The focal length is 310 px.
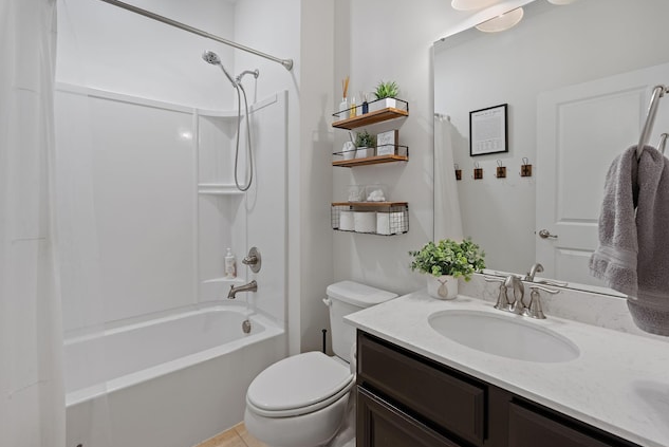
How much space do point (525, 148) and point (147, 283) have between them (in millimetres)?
2399

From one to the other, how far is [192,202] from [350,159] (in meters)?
1.37

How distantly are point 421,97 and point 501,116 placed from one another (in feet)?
1.35

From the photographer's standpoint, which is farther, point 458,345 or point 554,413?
point 458,345

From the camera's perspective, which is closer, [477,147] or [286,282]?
[477,147]

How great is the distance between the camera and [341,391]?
1.36 m

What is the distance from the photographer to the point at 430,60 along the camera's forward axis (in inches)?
58.8

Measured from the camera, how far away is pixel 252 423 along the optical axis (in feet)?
4.13

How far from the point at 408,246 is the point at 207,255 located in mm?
1654

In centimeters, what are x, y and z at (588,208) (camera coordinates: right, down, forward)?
(88, -5, 108)

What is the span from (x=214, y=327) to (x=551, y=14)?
264 centimetres

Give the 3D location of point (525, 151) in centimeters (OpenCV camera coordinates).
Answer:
(75, -28, 122)

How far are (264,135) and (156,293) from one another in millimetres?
1370

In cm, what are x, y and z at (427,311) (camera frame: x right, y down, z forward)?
(36, 34, 121)

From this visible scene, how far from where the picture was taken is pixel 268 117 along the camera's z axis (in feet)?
6.89

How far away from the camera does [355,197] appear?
174cm

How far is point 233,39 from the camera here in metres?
2.62

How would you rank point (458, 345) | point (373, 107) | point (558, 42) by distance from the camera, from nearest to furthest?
point (458, 345) < point (558, 42) < point (373, 107)

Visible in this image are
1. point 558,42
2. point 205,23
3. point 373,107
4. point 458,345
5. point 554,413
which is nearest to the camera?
point 554,413

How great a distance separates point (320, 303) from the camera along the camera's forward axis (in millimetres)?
1964

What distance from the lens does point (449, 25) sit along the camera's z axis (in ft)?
4.67

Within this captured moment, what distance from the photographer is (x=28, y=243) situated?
1.03 m
